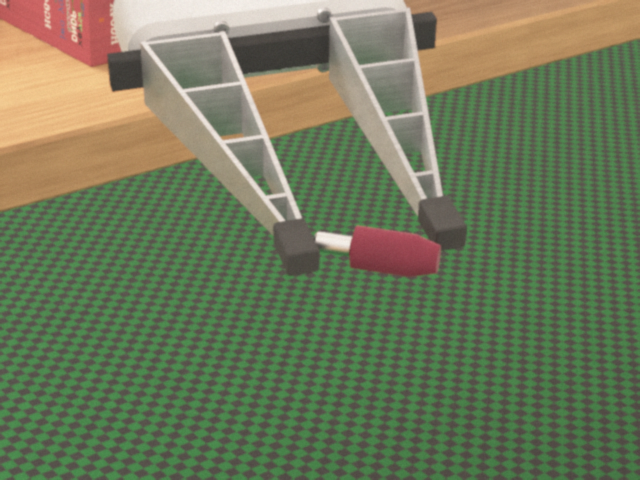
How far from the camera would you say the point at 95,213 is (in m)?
2.577

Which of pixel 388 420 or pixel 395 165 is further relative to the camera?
pixel 388 420

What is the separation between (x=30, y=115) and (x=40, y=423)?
4.501ft

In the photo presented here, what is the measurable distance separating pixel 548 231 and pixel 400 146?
2118 mm

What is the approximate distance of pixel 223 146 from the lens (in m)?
0.452

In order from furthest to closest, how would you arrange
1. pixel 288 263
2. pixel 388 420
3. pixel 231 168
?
pixel 388 420 → pixel 231 168 → pixel 288 263

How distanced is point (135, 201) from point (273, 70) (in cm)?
212.5

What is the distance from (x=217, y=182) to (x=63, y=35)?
75.64 inches

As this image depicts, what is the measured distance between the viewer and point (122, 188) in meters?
2.664

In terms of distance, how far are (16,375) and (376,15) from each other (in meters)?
1.700

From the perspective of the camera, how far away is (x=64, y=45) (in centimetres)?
77.7

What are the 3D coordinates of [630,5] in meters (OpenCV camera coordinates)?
(0.175, -0.132, 0.891)

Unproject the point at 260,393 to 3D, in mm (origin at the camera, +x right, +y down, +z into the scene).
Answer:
(-79, 205, 2106)

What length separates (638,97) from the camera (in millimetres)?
3097

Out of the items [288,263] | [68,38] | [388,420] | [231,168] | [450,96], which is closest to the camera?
[288,263]

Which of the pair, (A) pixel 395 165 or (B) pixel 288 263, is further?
(A) pixel 395 165

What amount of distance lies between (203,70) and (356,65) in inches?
2.00

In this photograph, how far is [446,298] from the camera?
2.353 m

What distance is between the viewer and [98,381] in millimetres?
2123

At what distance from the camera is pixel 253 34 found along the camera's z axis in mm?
506

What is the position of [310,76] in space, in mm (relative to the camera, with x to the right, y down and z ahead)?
(-5, -79, 766)

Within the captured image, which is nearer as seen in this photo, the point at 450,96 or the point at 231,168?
the point at 231,168

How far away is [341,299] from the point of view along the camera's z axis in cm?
234.2
